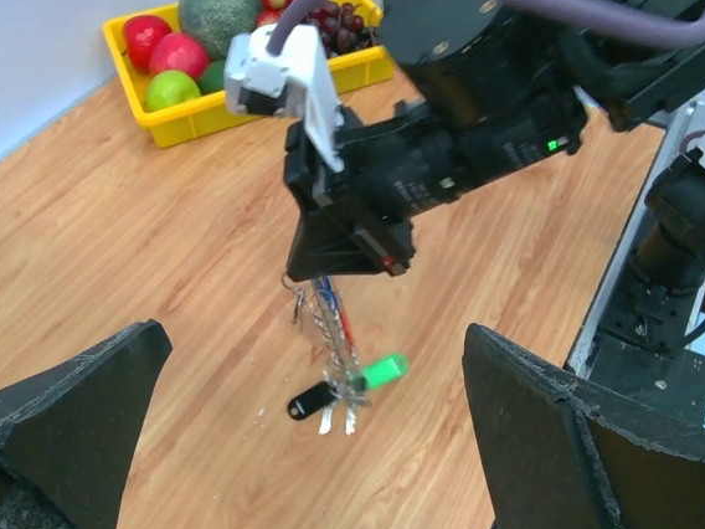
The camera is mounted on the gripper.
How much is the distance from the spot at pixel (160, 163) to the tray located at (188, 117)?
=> 0.069 m.
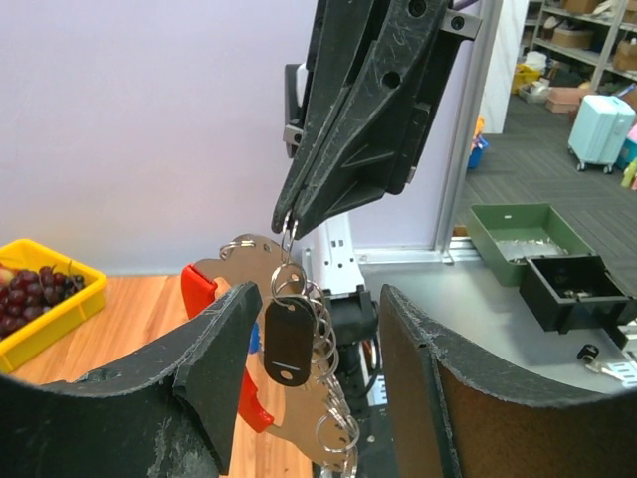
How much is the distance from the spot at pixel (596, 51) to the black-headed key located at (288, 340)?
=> 5.930 m.
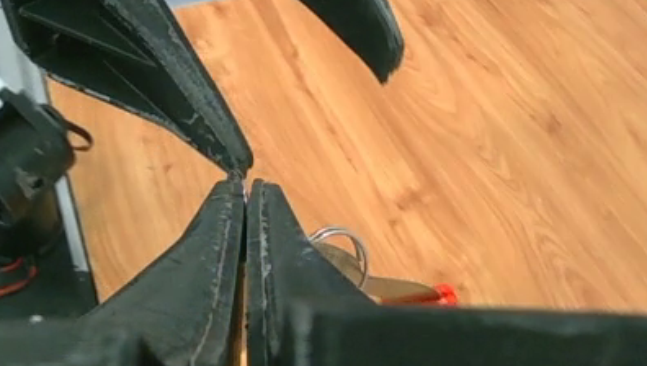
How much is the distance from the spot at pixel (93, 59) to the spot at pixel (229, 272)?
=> 0.131 m.
